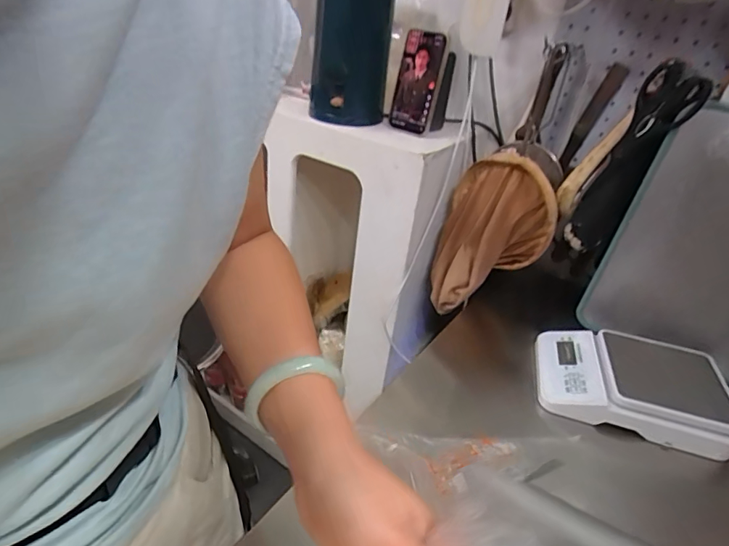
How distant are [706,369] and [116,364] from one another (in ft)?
2.42

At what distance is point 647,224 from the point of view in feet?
2.31

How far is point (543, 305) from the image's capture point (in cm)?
103.7

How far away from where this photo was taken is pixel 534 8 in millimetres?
865

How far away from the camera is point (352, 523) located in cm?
22.6

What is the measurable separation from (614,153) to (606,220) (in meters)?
0.09

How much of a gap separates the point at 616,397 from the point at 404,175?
45.7 cm

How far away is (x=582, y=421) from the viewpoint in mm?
621

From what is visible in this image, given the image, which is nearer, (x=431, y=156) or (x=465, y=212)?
(x=431, y=156)

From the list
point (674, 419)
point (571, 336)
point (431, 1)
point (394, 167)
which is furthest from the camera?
point (431, 1)

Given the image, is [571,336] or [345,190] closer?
[571,336]

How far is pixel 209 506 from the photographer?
0.42m

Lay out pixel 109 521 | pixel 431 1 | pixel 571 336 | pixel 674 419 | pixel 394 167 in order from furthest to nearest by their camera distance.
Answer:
pixel 431 1 > pixel 394 167 > pixel 571 336 > pixel 674 419 > pixel 109 521

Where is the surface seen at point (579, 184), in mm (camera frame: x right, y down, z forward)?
(323, -133, 746)

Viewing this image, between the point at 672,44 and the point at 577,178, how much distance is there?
0.877 feet

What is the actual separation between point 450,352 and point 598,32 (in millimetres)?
626

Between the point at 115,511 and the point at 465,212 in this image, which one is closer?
the point at 115,511

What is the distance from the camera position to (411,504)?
242mm

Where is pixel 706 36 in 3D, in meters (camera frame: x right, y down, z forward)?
(0.509, -0.352, 0.753)

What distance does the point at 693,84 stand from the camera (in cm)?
63.2

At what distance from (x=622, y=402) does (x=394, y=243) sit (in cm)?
42.9

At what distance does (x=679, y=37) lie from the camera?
77.9 centimetres

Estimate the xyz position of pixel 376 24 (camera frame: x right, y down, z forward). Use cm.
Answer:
(1.8, -42.4, 82.8)
